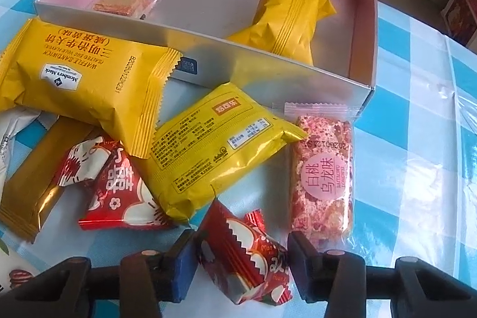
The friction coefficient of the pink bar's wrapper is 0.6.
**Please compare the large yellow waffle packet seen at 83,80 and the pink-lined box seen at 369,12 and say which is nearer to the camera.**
large yellow waffle packet

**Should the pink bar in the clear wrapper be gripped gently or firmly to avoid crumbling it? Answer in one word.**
Gently

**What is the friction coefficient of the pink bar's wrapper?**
The friction coefficient of the pink bar's wrapper is 0.6.

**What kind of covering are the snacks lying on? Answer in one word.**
Tablecloth

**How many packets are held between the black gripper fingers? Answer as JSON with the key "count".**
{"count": 1}

